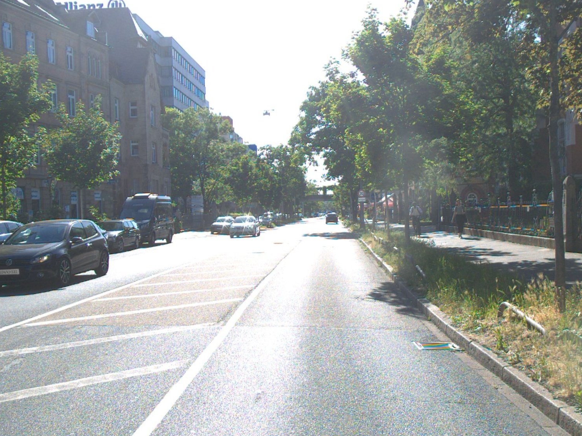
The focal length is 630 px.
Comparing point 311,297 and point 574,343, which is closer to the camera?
point 574,343

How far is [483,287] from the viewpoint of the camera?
1036cm

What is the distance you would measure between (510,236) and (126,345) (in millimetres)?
18072

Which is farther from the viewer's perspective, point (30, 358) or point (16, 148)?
point (16, 148)

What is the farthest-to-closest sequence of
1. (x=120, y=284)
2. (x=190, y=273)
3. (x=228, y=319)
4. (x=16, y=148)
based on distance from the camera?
(x=16, y=148)
(x=190, y=273)
(x=120, y=284)
(x=228, y=319)

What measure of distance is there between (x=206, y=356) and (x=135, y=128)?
5631 centimetres

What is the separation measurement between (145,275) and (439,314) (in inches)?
374

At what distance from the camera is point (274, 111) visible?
44384 mm

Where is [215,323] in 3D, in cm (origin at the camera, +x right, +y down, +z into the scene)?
(-109, 144, 910)

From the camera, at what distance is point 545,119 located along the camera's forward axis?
1394 inches

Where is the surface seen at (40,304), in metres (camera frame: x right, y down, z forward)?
(-4.46, 1.47, 11.41)

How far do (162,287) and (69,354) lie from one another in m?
6.34

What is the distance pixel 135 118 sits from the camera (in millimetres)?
60929

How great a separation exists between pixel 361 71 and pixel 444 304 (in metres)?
10.9

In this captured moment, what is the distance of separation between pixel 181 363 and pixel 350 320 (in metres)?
3.47

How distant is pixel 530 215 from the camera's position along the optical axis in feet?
67.6

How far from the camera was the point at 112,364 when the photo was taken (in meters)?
6.66

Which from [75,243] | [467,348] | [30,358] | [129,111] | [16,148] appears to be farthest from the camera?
[129,111]

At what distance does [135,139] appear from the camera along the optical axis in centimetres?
6079

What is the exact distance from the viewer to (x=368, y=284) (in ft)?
45.7

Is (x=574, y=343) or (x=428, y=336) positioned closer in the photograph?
(x=574, y=343)

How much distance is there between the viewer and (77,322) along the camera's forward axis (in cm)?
932

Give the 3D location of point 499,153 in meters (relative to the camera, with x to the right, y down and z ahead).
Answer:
(12.16, -3.61, 36.32)
